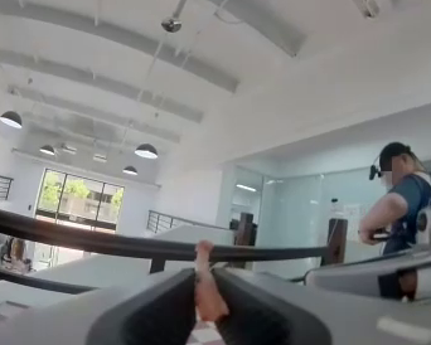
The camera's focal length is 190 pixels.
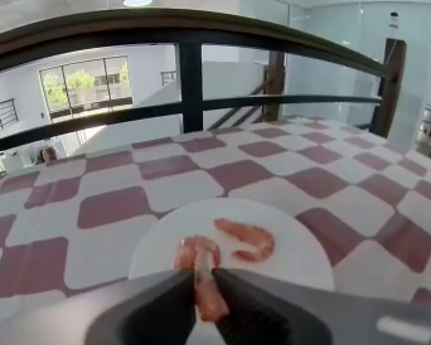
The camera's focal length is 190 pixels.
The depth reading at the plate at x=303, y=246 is 0.5 feet.
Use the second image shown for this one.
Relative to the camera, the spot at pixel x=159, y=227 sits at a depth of 0.5 feet.
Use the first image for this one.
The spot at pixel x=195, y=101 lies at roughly 13.4 feet from the camera.
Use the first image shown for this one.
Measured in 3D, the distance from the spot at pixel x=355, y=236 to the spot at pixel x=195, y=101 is 13.7 feet.
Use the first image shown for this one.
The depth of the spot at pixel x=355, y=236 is 9.6 feet.
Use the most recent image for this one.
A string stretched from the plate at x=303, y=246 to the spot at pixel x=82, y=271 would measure 0.6 feet.
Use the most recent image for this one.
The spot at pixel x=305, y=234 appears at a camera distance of 0.5 feet.
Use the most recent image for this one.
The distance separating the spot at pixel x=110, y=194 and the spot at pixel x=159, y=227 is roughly 0.3 feet.
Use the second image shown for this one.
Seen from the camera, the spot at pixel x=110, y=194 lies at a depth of 0.7 feet.
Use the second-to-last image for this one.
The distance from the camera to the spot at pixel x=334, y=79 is 6.1 feet.
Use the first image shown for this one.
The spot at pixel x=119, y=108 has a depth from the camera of 13.9 feet.
